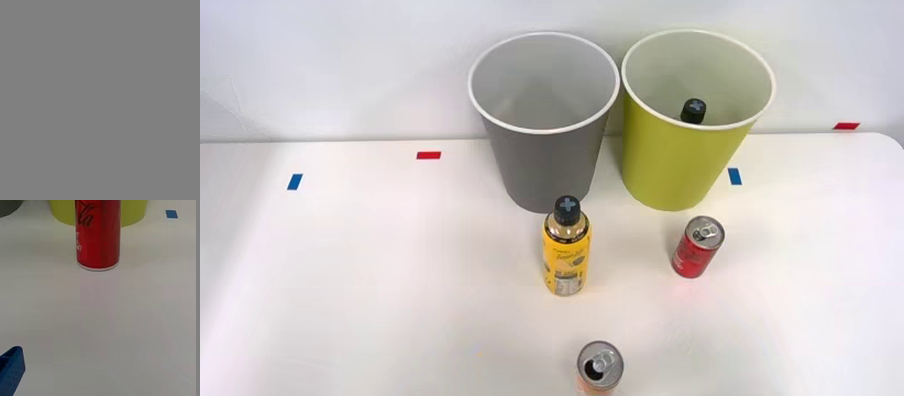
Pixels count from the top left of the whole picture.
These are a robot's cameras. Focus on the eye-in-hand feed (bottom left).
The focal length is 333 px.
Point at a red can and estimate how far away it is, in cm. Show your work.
Position in the image: (98, 221)
Endpoints: (75, 221), (120, 221)
Size in pixels = 120 - 75 = 45 px
Real size ≈ 5.0 cm
Depth = focal length × real size / size in pixels = 333 × 5.0 / 45 = 37.0 cm
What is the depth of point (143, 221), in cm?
54.0
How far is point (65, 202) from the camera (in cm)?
49.0
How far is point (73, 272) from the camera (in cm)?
39.1
